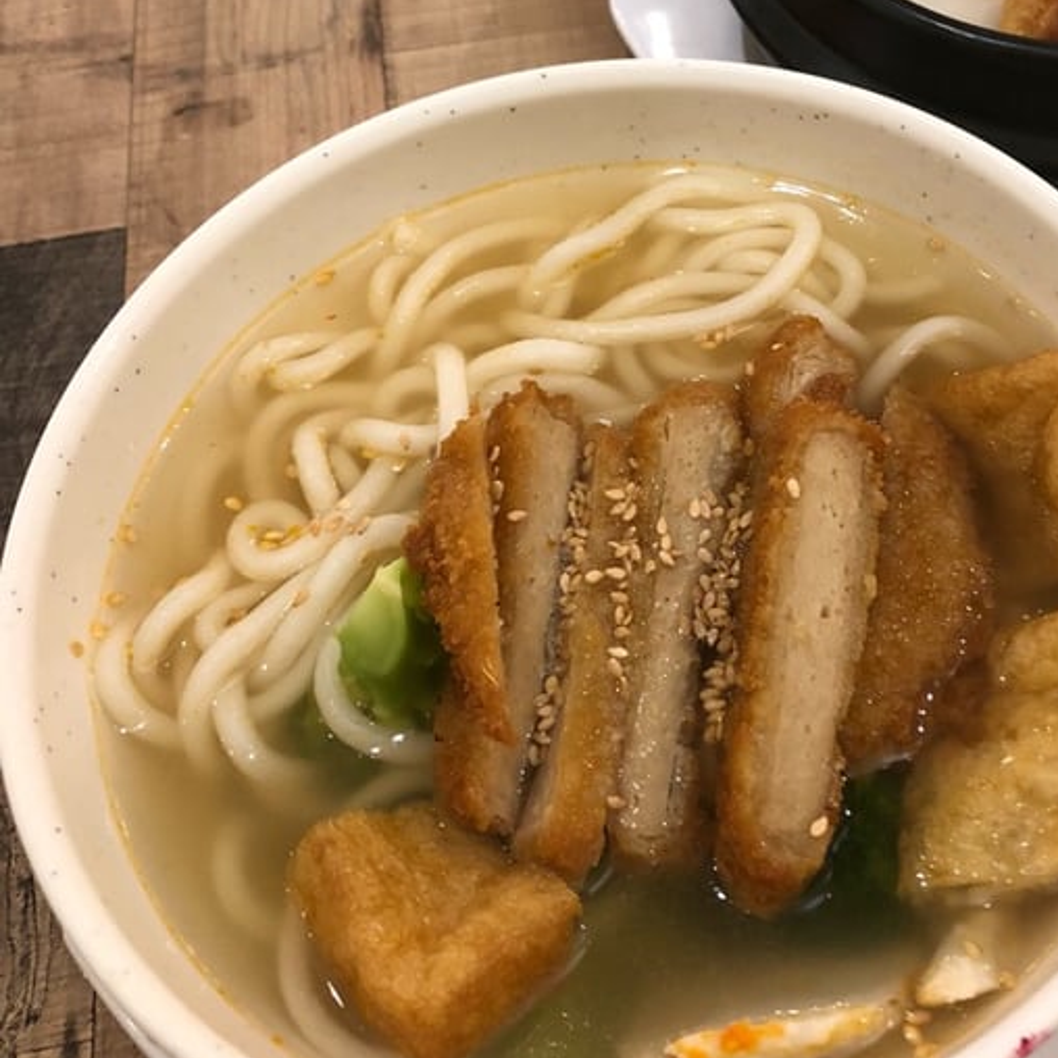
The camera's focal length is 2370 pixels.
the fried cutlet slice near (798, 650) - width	20mm.
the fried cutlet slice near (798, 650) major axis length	87mm.
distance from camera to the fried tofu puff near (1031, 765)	391mm.
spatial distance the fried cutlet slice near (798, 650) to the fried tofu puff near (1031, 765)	44mm.
